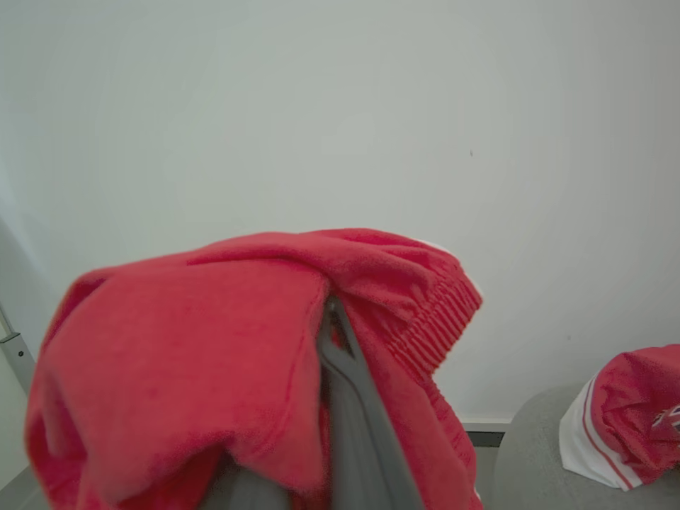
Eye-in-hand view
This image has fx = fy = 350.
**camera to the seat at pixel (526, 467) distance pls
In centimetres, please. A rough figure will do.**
Approx. 36 cm.

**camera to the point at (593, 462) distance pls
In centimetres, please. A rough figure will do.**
Approx. 29 cm.

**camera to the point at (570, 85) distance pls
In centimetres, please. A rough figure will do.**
Approx. 51 cm.

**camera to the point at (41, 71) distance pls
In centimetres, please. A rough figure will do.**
Approx. 66 cm.

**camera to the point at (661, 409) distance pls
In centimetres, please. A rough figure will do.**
Approx. 27 cm.

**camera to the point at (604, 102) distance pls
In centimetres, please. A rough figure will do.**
Approx. 51 cm.

